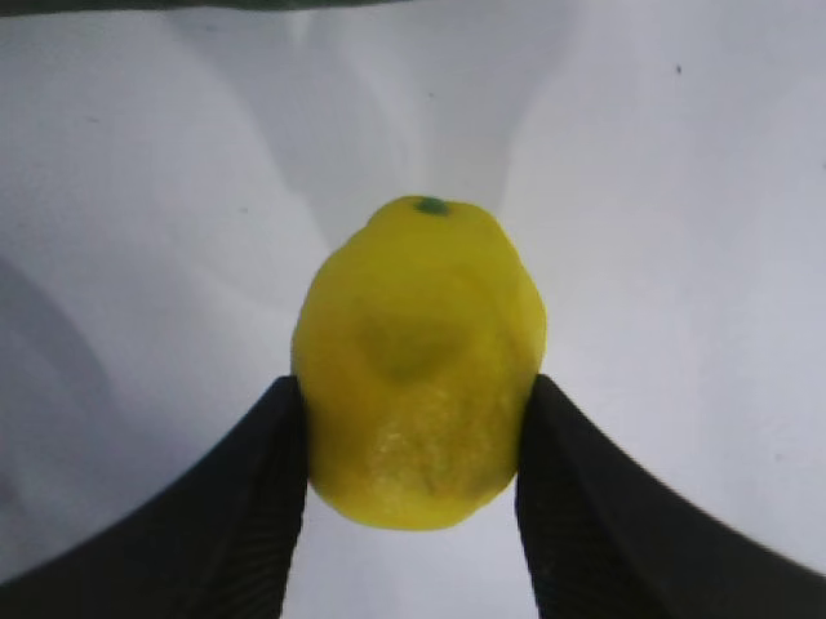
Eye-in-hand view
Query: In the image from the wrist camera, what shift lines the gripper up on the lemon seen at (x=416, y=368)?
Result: 0.0 inches right; 0.8 inches up
